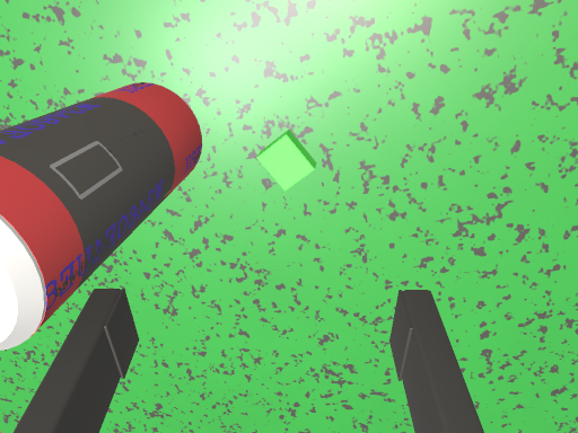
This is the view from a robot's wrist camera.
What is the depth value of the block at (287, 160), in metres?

Roughly 0.210 metres.

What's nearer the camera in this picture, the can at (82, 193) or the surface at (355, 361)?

That would be the can at (82, 193).

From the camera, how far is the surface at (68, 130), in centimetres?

About 13.8 centimetres from the camera.

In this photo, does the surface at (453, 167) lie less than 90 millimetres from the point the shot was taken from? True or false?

False.

